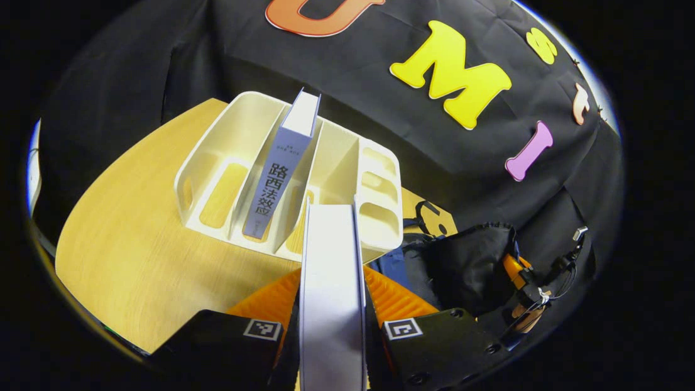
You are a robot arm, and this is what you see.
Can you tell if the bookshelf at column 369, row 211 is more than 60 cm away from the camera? no
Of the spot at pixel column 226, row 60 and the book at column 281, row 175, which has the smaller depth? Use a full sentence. Out of the spot at pixel column 226, row 60 and the book at column 281, row 175, closest to the camera is the book at column 281, row 175.
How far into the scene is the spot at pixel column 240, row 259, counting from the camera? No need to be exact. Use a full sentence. Seen from the camera, the spot at pixel column 240, row 259 lies at a depth of 26 cm.
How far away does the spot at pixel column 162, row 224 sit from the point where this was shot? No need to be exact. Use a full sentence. The spot at pixel column 162, row 224 has a depth from the camera of 21 cm.
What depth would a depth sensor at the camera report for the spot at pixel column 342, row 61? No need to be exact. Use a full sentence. Measured from the camera, the spot at pixel column 342, row 61 is 42 cm away.
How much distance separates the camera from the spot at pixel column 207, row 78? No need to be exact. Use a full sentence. The spot at pixel column 207, row 78 sits 42 cm from the camera.
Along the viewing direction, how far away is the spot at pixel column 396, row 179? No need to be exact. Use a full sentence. The image puts the spot at pixel column 396, row 179 at a depth of 37 cm.
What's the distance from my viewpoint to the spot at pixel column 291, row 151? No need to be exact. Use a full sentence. The spot at pixel column 291, row 151 has a depth from the camera of 18 cm.
